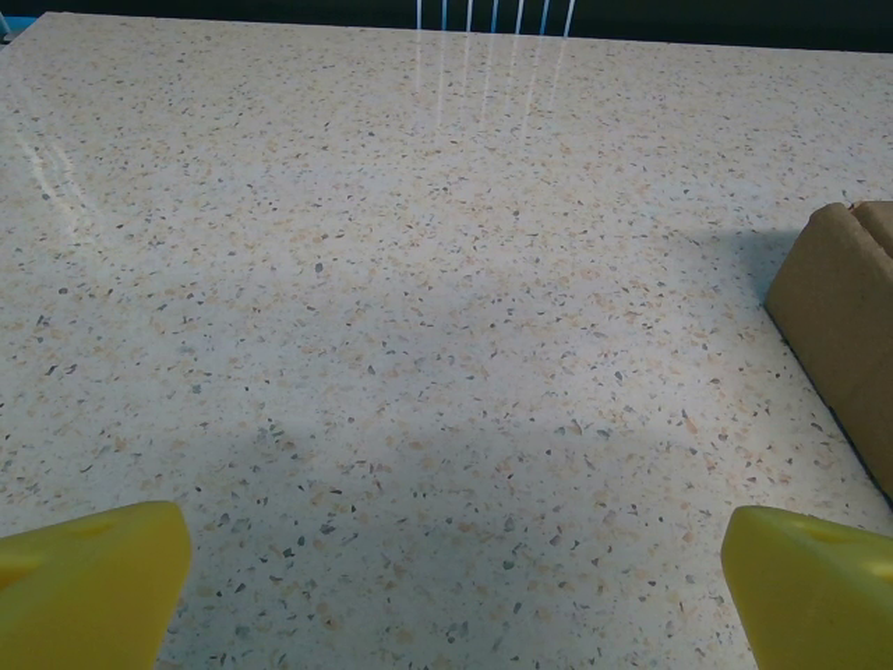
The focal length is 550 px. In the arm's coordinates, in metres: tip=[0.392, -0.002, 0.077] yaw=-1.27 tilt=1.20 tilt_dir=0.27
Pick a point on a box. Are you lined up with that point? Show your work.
Box: at (844, 335)
Where the gripper would land if it went straight down: (436, 629)
Gap right in the picture ≈ 0.136 m
Gap up in the picture ≈ 0.087 m
Picture right, in the arm's axes = (cos(yaw), sin(yaw)) = (cos(-1.27), sin(-1.27)) = (0.296, -0.955)
Picture up, in the arm's axes = (-sin(yaw), cos(yaw)) = (0.955, 0.296)
Move = gap right × picture right + gap up × picture up = 0.136 × (0.296, -0.955) + 0.087 × (0.955, 0.296) = (0.123, -0.104) m
Goal = tip + move = (0.392, -0.002) + (0.123, -0.104) = (0.515, -0.106) m
Length of the move = √(0.123² + (-0.104)²) = 0.161 m
Lined up (within 0.02 m)? 0.161 ≥ 0.02, so no
